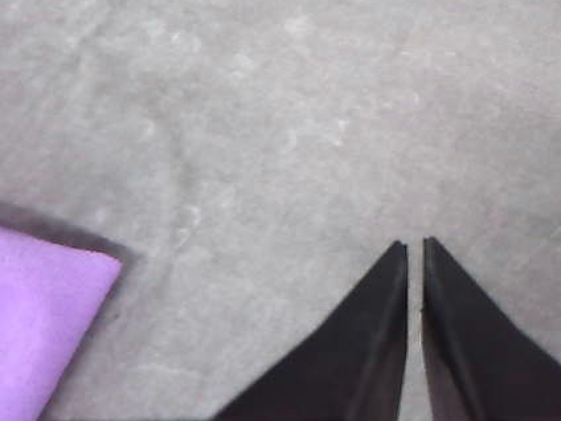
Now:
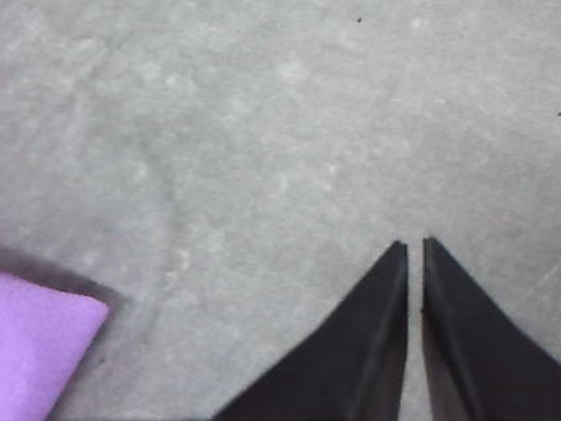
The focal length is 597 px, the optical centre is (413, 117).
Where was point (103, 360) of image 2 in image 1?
[118, 315]
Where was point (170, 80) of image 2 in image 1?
[174, 36]
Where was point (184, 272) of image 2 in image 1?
[195, 228]
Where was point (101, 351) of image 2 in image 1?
[115, 306]
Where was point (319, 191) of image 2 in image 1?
[329, 146]
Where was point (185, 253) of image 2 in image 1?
[196, 209]
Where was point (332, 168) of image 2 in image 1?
[342, 123]
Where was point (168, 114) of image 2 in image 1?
[174, 71]
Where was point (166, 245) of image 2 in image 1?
[176, 202]
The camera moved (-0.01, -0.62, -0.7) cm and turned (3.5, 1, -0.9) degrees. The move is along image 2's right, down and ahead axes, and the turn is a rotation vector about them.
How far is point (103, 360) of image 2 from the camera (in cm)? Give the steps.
In image 1: (118, 315)
Lens distortion: small
Without the rotation = (118, 315) rotated by (-3.5, -1, 0.9) degrees = (95, 353)
Disparity in x = 95 - 103 = -8 px, too small to triangulate
Depth by eye ≈ 29.2 cm
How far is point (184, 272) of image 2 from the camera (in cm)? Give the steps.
In image 1: (195, 228)
Lens distortion: small
Without the rotation = (195, 228) rotated by (-3.5, -1, 0.9) degrees = (178, 263)
Disparity in y = 263 - 272 = -9 px, too small to triangulate
Depth by eye ≈ 31.3 cm
